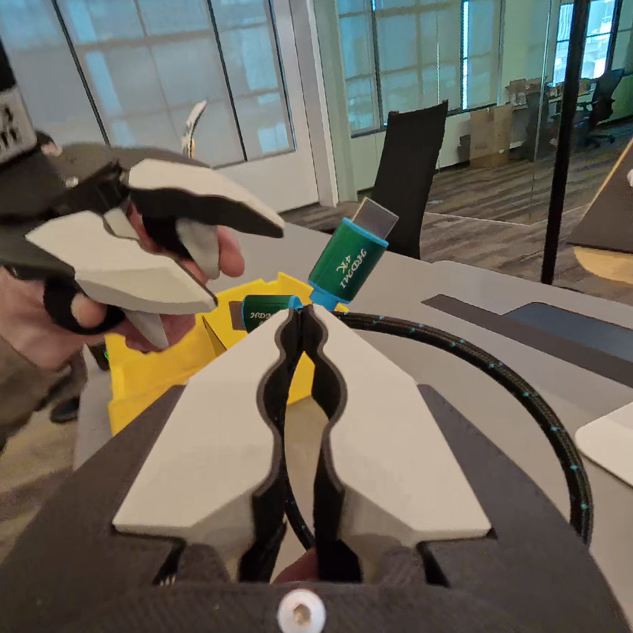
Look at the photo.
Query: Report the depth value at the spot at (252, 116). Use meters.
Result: About 5.052 m from the camera.
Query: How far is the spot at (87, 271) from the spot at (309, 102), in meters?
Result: About 5.637 m, straight-line.
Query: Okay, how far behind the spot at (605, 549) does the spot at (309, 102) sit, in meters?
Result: The spot at (309, 102) sits 4.867 m further back.
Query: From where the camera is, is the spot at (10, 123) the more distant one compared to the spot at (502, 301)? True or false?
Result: false
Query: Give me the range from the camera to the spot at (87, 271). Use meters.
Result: Its depth is about 0.149 m.
